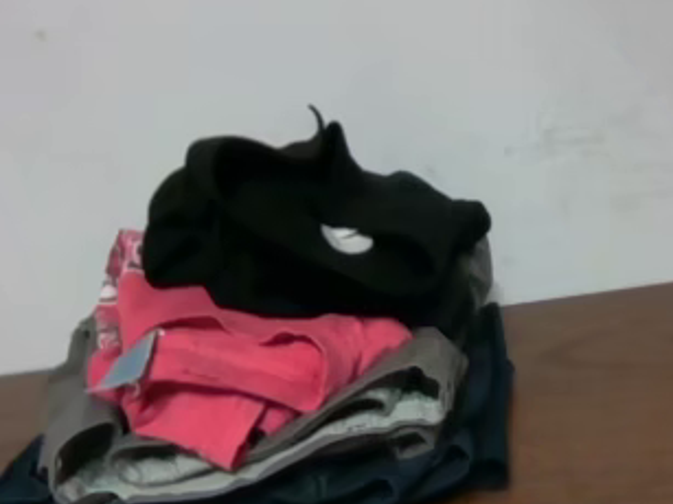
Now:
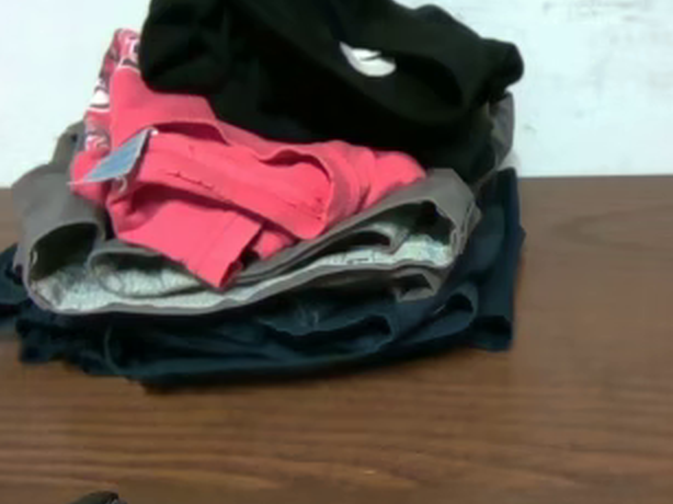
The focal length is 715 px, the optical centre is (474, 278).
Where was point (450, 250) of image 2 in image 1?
[440, 407]
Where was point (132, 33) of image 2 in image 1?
[134, 234]
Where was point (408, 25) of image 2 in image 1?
[381, 200]
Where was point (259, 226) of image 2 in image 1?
[263, 406]
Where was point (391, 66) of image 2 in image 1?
[369, 242]
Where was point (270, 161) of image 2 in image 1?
[268, 343]
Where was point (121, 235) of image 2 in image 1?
[136, 430]
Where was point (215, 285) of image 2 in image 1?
[227, 467]
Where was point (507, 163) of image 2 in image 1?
[489, 298]
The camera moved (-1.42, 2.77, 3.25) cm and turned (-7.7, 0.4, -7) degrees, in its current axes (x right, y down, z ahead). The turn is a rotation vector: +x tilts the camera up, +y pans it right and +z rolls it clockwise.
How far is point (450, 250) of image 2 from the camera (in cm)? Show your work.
In image 1: (440, 407)
Lens distortion: small
Without the rotation = (440, 407) rotated by (7.7, -0.4, 7) degrees = (426, 305)
Shift in y = 305 − 250 = 55 px
Pixels from centre = 305 − 278 = 27 px
Depth = (focal length × move down − pixels from centre × move ahead) / shift = (715 × 2.77 − 27 × 3.25) / 55 = (1980.55 − 87.75) / 55 = 1892.8 / 55 = 34.4 cm
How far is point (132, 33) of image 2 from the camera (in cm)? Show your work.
In image 1: (134, 234)
Lens distortion: small
Without the rotation = (134, 234) rotated by (7.7, -0.4, 7) degrees = (135, 93)
Shift in y = 93 − 33 = 60 px
Pixels from centre = 93 − 278 = -185 px
Depth = (focal length × move down − pixels from centre × move ahead) / shift = (715 × 2.77 − (-185) × 3.25) / 60 = (1980.55 − (-601.25)) / 60 = 2581.8 / 60 = 43.0 cm
